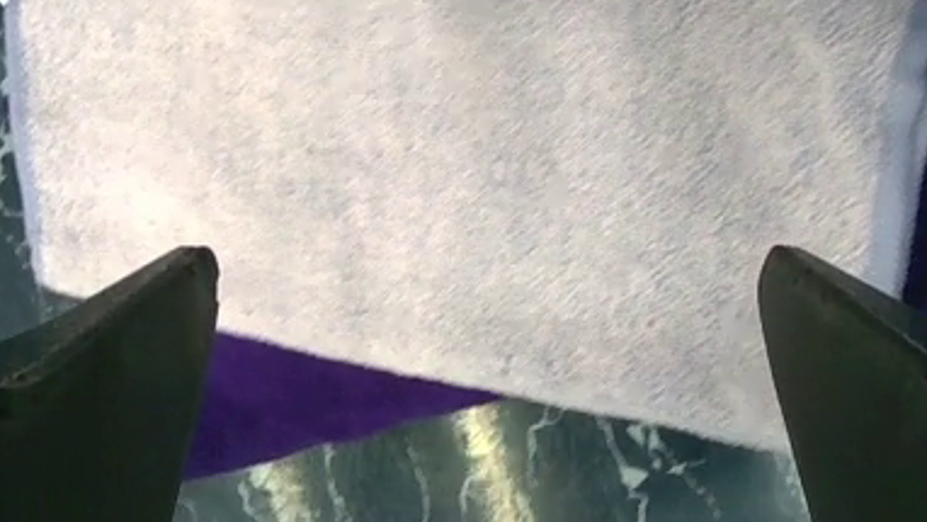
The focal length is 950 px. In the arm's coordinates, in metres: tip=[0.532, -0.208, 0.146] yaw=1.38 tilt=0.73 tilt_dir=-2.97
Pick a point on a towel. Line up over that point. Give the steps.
Towel: pixel (486, 151)
Spot straight below the gripper: (602, 160)
Offset right in the image ≈ -0.030 m
Offset up in the image ≈ 0.000 m
Image right, in the arm's axes = (cos(yaw), sin(yaw)) = (cos(1.38), sin(1.38)) = (0.190, 0.982)
Image up, in the arm's axes = (-sin(yaw), cos(yaw)) = (-0.982, 0.190)
Move = offset right · image right + offset up · image up = -0.030 · (0.190, 0.982) + 0.000 · (-0.982, 0.190) = (-0.006, -0.029) m
New position = tip + move = (0.532, -0.208) + (-0.006, -0.029) = (0.526, -0.237) m
Distance to move = √((-0.006)² + (-0.029)²) = 0.030 m
Lined up before the move (within 0.02 m)? 0.030 ≥ 0.02, so no
